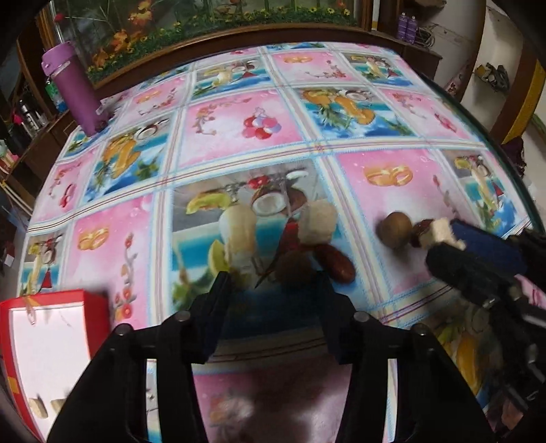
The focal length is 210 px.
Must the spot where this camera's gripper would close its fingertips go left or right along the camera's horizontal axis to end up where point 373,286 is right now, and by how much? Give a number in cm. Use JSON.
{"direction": "right", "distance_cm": 6.7}

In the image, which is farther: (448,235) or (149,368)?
(149,368)

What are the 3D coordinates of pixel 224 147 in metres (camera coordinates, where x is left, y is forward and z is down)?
(0.045, 0.190, -0.075)

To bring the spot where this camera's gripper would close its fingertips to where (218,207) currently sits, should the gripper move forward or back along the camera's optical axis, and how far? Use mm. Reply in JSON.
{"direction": "forward", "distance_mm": 26}

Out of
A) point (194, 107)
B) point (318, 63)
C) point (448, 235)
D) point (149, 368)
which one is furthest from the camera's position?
point (318, 63)

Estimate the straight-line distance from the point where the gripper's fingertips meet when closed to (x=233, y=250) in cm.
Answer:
3.2

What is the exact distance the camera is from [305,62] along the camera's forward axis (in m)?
0.291

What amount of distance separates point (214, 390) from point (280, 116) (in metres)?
0.253

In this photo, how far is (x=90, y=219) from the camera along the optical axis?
165 mm

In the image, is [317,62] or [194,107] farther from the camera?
[317,62]

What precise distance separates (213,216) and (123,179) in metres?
0.131

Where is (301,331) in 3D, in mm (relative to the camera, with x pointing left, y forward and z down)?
(-18, 112, 63)

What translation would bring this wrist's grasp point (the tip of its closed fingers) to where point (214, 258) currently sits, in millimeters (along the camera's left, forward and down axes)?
(38, 7, -12)

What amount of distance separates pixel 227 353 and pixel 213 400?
1.39 inches

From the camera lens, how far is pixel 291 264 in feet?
0.381

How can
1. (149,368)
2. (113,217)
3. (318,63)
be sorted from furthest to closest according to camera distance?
(318,63) > (113,217) > (149,368)

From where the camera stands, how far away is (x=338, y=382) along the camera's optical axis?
0.306ft

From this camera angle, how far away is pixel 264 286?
0.127 metres

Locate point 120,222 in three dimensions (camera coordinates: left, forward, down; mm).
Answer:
(139, 159, -3)

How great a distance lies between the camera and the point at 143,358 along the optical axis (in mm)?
62

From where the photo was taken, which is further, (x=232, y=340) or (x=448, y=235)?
(x=232, y=340)

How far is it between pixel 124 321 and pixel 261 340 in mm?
105

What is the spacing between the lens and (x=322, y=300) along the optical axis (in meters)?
0.097

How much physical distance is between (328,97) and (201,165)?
0.600ft

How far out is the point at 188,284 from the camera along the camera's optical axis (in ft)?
0.426

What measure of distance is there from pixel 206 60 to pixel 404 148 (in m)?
0.412

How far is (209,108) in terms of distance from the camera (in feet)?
0.762
